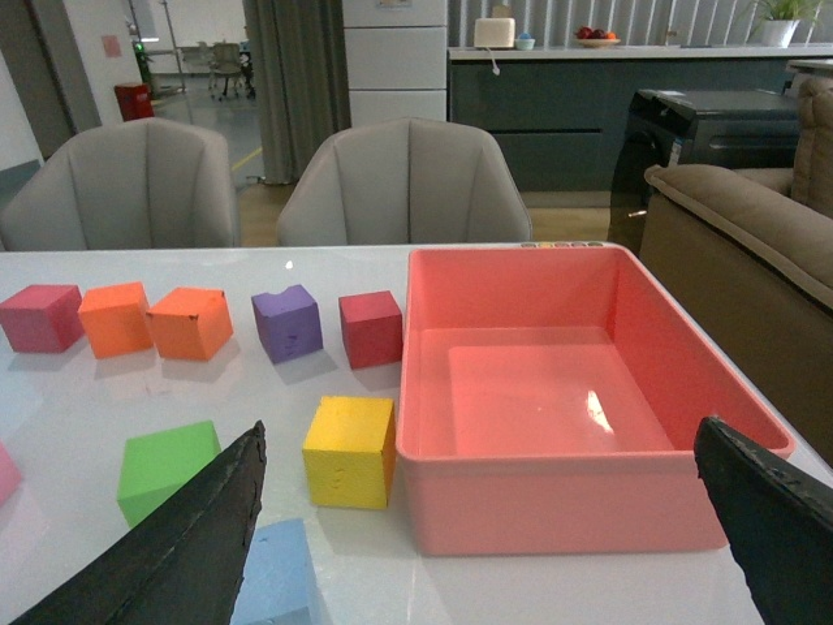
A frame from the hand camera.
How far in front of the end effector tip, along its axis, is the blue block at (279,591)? 0.093 meters from the fingertips.
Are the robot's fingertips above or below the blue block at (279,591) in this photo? In the photo, the robot's fingertips are above the blue block at (279,591).
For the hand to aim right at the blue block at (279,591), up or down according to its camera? I'd say down.
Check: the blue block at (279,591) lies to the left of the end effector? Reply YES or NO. YES
